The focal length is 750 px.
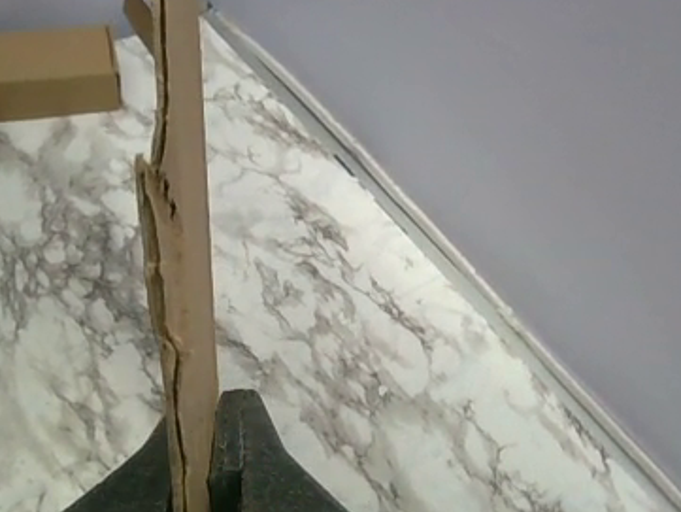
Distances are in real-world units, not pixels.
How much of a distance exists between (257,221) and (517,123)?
0.284 metres

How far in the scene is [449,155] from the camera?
2.620 feet

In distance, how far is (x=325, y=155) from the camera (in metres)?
0.898

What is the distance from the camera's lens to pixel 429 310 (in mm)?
778

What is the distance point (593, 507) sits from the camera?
67.2 cm

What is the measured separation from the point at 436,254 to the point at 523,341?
0.431 feet

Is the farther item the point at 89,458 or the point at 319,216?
the point at 319,216

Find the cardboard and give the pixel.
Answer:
(180, 229)

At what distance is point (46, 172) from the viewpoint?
0.808 meters

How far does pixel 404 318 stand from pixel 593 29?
31.2cm

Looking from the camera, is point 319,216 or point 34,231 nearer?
point 34,231

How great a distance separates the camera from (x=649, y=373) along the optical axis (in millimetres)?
691

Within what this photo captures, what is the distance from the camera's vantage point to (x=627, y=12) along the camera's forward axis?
58.6 cm

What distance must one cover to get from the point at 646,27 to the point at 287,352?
0.399m

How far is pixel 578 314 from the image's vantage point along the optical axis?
0.736 meters

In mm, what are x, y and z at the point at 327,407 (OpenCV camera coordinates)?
(-13, 140, 686)

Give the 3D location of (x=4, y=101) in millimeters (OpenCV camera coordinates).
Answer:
(-387, -179, 830)

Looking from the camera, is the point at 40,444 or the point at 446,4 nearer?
the point at 40,444
